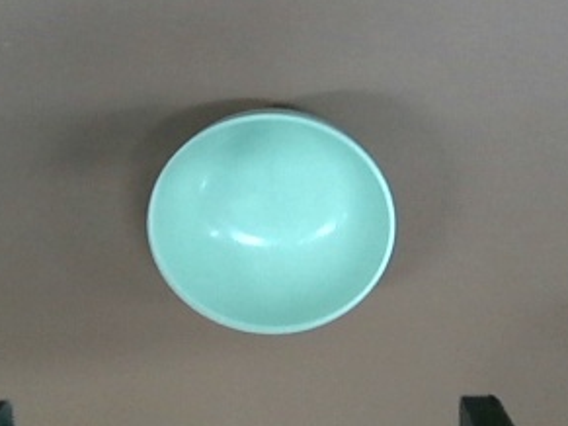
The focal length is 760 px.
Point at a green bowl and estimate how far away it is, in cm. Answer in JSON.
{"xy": [270, 217], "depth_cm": 46.3}
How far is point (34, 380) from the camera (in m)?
0.520
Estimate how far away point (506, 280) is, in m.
0.484
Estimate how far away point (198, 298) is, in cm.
44.5
